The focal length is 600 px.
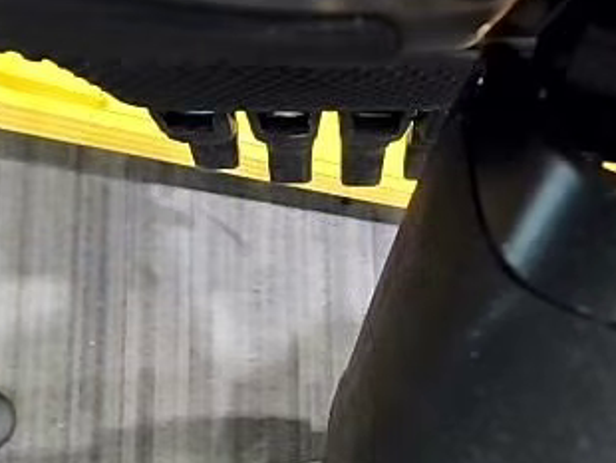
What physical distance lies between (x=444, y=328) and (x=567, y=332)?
0.040 ft

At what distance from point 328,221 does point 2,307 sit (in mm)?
353

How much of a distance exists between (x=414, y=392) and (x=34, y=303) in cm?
57.2

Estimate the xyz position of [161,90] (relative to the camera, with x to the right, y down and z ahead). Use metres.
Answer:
(-0.021, -0.020, 0.087)

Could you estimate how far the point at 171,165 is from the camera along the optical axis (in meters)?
0.64

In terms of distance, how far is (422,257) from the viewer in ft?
0.21

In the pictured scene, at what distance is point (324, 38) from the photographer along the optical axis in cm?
6.2

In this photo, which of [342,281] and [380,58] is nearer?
[380,58]

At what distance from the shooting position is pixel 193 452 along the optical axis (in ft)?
2.02

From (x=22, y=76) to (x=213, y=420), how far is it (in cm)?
39.1

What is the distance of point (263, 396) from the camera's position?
0.66 metres

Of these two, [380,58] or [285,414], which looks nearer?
[380,58]

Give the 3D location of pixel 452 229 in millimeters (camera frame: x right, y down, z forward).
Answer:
(15, 0, 62)

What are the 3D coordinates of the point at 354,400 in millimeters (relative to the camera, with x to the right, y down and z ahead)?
(6, 21, 75)

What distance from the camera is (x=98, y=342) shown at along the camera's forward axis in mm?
591

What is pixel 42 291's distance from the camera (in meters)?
0.57

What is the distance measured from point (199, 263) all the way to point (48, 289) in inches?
5.71

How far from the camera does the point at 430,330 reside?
0.211 feet

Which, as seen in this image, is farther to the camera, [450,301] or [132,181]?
[132,181]

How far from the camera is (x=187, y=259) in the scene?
2.094ft

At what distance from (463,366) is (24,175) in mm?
594
